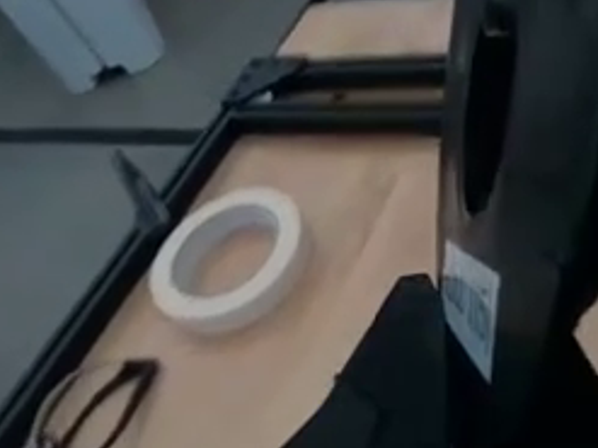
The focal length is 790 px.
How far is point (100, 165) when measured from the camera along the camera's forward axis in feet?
7.665

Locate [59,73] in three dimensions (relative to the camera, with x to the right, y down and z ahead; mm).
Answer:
(-798, -508, 2709)

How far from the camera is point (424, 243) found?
0.497 m

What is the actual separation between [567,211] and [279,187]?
536 millimetres

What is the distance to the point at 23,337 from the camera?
6.349 feet

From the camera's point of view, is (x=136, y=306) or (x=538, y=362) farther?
(x=136, y=306)

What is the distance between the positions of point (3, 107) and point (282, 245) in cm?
259.7

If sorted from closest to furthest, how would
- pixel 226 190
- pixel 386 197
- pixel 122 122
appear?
1. pixel 386 197
2. pixel 226 190
3. pixel 122 122

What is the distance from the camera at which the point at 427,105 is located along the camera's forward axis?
0.567m

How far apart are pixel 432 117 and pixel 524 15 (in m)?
0.486

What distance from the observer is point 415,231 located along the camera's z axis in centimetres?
50.8

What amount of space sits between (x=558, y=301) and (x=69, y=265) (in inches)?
81.91

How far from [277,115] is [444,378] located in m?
0.574

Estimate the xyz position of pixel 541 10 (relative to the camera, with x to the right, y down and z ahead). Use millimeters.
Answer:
(24, -21, 75)

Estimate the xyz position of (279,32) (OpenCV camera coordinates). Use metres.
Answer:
(-0.055, -0.597, 2.440)

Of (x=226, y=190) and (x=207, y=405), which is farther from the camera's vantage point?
(x=226, y=190)

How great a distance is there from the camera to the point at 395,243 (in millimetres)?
509

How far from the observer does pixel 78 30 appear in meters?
2.542

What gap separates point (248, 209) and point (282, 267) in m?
0.076

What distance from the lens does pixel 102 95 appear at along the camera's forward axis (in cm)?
263.5

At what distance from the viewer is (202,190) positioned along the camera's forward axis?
63.4 centimetres

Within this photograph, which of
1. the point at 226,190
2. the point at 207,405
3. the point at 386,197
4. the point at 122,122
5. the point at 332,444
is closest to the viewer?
the point at 332,444

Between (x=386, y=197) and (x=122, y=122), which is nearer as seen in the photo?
(x=386, y=197)
